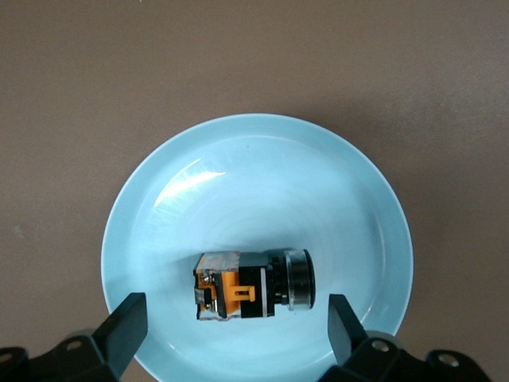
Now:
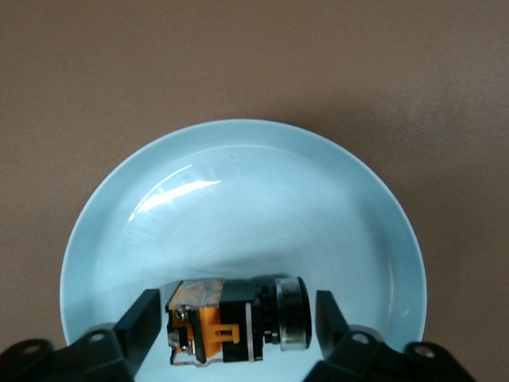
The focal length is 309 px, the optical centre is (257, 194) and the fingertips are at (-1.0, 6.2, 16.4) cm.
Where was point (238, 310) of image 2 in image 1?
[254, 274]
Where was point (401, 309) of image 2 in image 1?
[391, 279]
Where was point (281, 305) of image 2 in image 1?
[290, 272]
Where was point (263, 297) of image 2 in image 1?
[274, 264]
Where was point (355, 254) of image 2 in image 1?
[353, 231]
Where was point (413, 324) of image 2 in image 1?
[400, 292]
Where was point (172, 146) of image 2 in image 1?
[196, 136]
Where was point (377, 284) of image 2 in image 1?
[371, 257]
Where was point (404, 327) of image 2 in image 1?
[393, 295]
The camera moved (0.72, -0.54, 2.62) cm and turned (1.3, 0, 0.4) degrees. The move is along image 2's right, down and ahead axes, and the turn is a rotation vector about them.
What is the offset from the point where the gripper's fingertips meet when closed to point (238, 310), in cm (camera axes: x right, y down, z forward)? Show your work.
Match in image 1: (254, 274)
Lens distortion: small
Without the rotation = (254, 274) rotated by (-1.3, 0, -0.4) degrees = (255, 282)
Shift in y = 282 - 310 = -28 px
Pixels from centre = 282 - 194 = 88 px
Depth = (focal length * move down - pixels from centre * move ahead) / shift = (309 * (-0.54) - 88 * 2.62) / (-28) = (-166.86 - 230.56) / (-28) = -397.42 / (-28) = 14.2 cm
Right of the camera = (x - centre x) * depth / focal length = (238 - 257) * 14.2 / 309 = -0.9 cm
Down from the camera = (y - centre y) * depth / focal length = (310 - 194) * 14.2 / 309 = 5.3 cm
Offset = (right, down, depth) - fingertips = (-0.9, 5.3, 14.2) - (-1.0, 6.2, 16.4) = (0.1, -0.9, -2.2) cm
Between the fingers? maybe
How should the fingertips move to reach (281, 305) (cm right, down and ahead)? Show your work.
Match in image 1: (290, 272)
Lens distortion: small
Without the rotation = (290, 272) rotated by (-1.3, 0, -0.4) degrees = (291, 279)
Shift in y = 279 - 305 = -26 px
Pixels from centre = 279 - 194 = 85 px
Depth = (focal length * move down - pixels from centre * move ahead) / shift = (309 * (-0.54) - 85 * 2.62) / (-26) = (-166.86 - 222.7) / (-26) = -389.56 / (-26) = 15.0 cm
Right of the camera = (x - centre x) * depth / focal length = (281 - 257) * 15.0 / 309 = 1.2 cm
Down from the camera = (y - centre y) * depth / focal length = (305 - 194) * 15.0 / 309 = 5.4 cm
Offset = (right, down, depth) - fingertips = (1.2, 5.4, 15.0) - (-1.0, 6.2, 16.4) = (2.2, -0.8, -1.4) cm
Between the fingers? maybe
